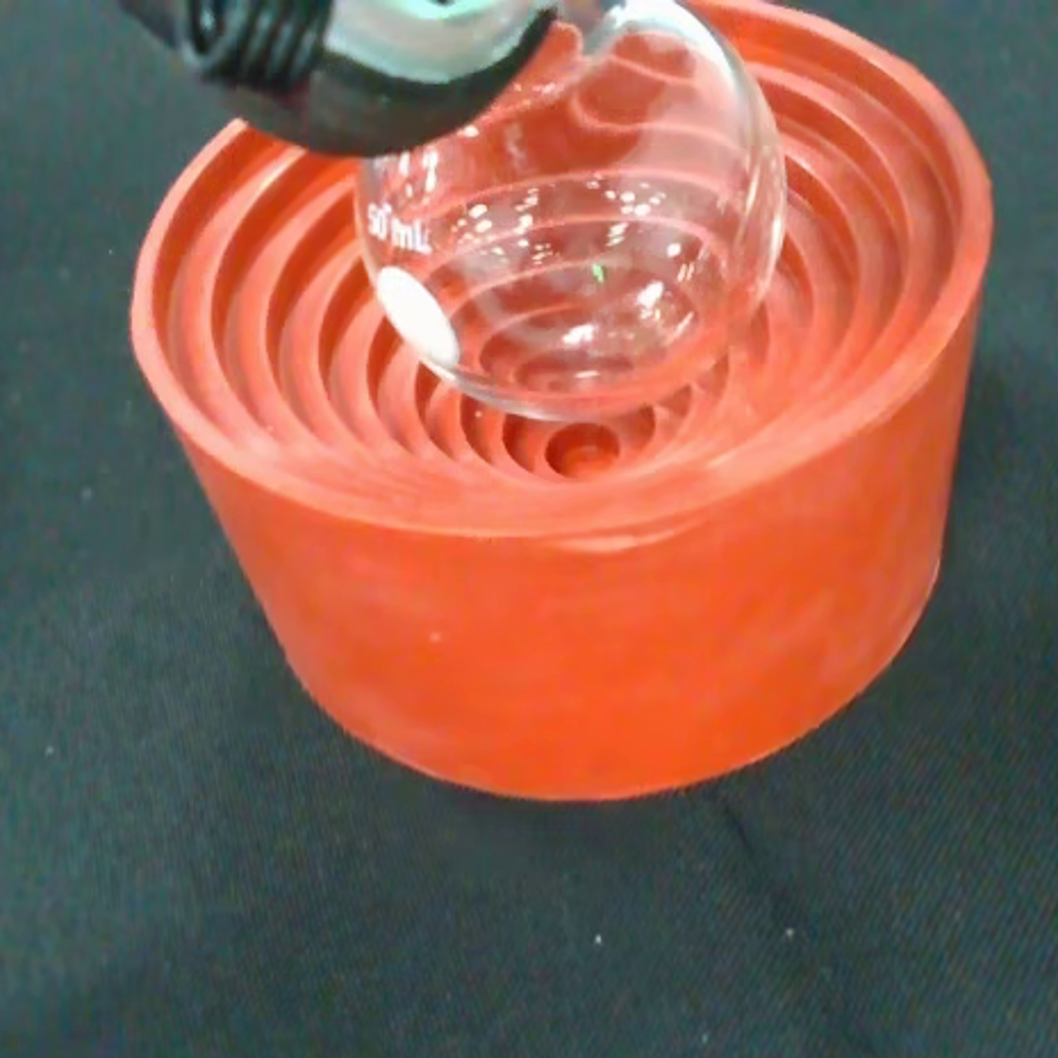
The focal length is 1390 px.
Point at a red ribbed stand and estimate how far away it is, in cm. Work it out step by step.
Pixel: (615, 608)
Edges: (219, 516), (975, 322)
Apparent size = √((975 − 219)² + (516 − 322)²) = 780 px
Real size ≈ 8.1 cm
Depth = focal length × real size / apparent size = 1390 × 8.1 / 780 = 14.4 cm
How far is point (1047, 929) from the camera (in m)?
0.146
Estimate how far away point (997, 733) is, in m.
0.162
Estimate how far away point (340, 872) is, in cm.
16.2
